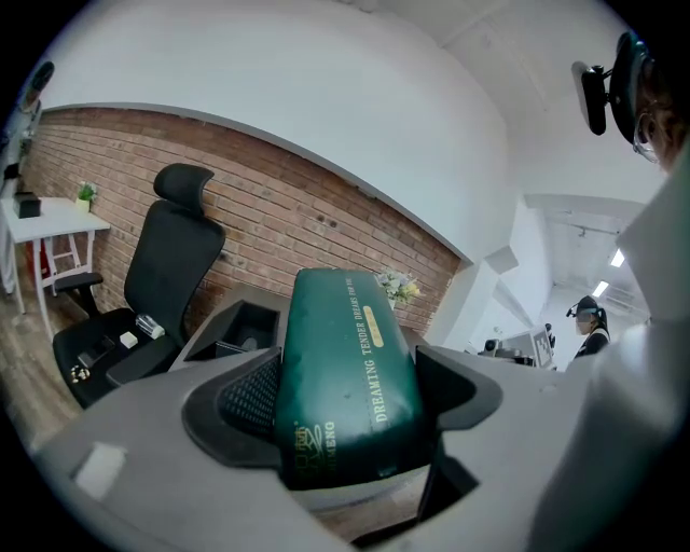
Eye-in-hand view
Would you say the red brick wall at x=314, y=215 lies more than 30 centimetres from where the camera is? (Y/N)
Y
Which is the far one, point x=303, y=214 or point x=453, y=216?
point x=453, y=216
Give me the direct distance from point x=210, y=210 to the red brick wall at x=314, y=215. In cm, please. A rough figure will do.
50
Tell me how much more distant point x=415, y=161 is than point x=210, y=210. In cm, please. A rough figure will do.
11
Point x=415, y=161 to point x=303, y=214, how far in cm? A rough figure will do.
63
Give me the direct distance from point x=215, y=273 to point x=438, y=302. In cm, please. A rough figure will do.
152
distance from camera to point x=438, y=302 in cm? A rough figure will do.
122
